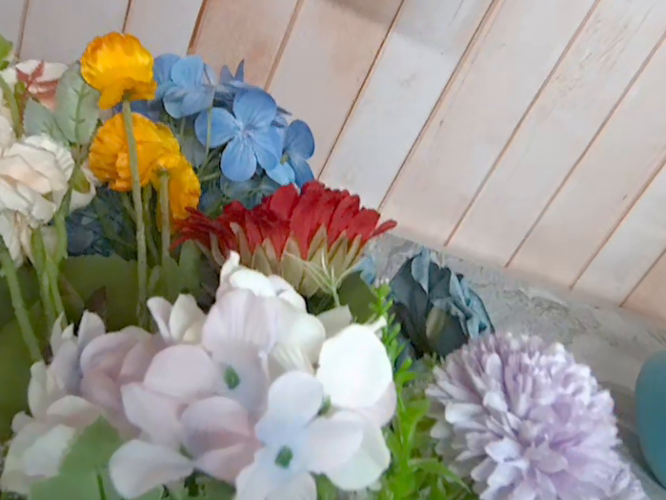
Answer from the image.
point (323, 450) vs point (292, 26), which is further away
Point (292, 26).
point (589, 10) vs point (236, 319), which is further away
Point (589, 10).
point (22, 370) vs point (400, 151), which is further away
Point (400, 151).
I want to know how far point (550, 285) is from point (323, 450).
0.496 m.
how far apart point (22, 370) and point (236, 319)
0.139 m.
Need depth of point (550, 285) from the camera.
0.617 m.
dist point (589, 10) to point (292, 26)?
0.235 m.
